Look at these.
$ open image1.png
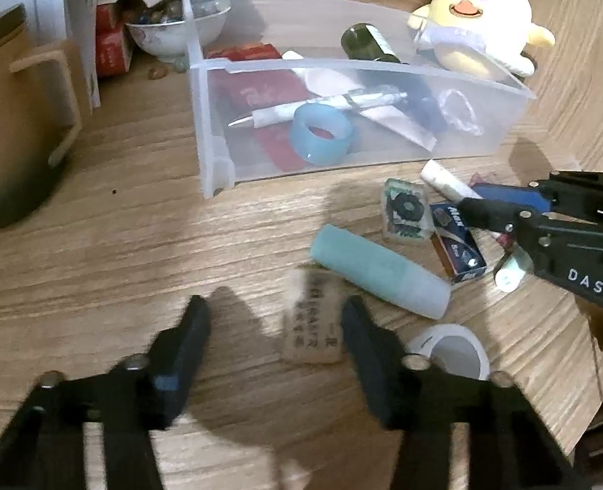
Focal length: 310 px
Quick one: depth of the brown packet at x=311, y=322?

Somewhere near 12.3 cm.

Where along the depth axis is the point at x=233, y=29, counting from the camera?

I'd estimate 21.2 cm.

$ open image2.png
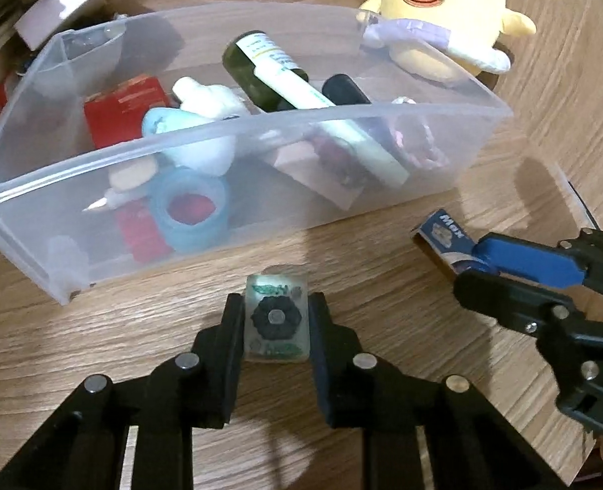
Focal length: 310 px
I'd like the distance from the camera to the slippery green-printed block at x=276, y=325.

Somewhere near 11.9 cm.

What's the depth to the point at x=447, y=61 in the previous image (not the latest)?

It's 25.1 cm away.

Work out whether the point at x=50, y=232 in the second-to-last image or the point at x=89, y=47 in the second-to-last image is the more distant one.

The point at x=89, y=47 in the second-to-last image is deeper.

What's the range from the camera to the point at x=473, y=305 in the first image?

That's 14.7 cm.

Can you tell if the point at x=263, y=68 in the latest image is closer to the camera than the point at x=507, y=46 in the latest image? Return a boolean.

true

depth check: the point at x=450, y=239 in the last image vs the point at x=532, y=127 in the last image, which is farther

The point at x=532, y=127 in the last image is farther.

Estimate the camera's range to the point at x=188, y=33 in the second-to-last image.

I'd estimate 11.7 cm.

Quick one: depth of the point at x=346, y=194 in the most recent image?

Its depth is about 14.6 cm.

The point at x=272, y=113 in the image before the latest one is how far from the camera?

It's roughly 13.1 cm from the lens.

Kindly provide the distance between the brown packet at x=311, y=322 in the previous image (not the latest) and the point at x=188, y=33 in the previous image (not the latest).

14.8 cm

